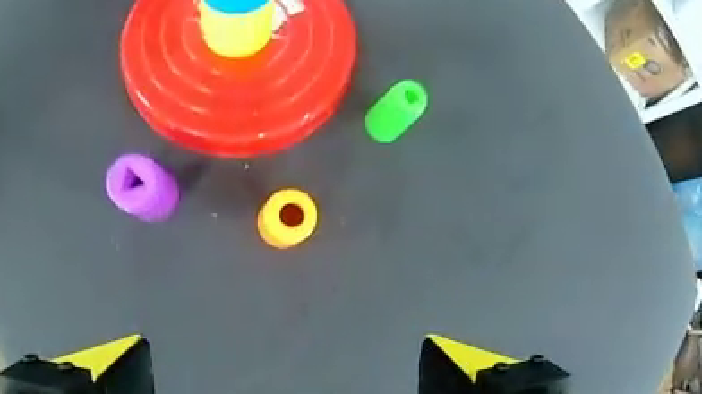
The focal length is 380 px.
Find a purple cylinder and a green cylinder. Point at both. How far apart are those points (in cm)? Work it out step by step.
Purple cylinder: at (140, 187), depth ≈ 19.1 cm
Green cylinder: at (400, 106), depth ≈ 21.7 cm
Difference across the image ≈ 15.4 cm
Depth difference = 21.7 - 19.1 = 2.6 cm
Distance = √(difference across the image² + depth difference²) = √(15.4² + 2.6²) = 15.6 cm
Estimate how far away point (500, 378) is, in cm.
6.8
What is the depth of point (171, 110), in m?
0.23
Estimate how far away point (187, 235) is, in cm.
24.2
